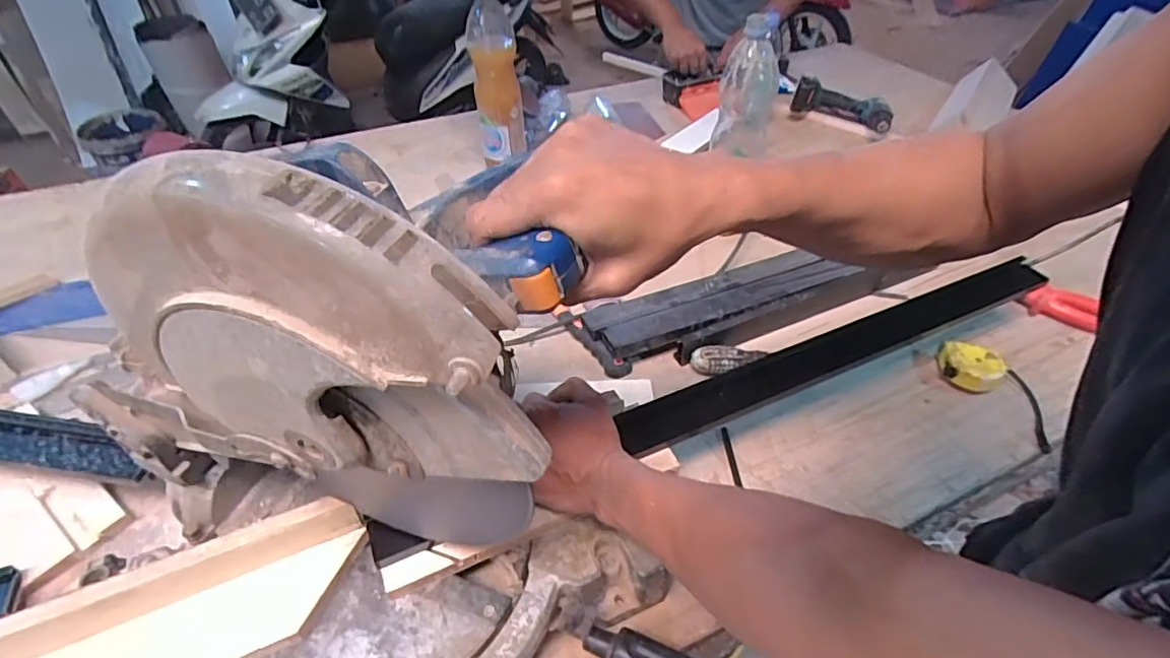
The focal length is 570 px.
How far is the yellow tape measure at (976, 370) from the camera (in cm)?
73.1
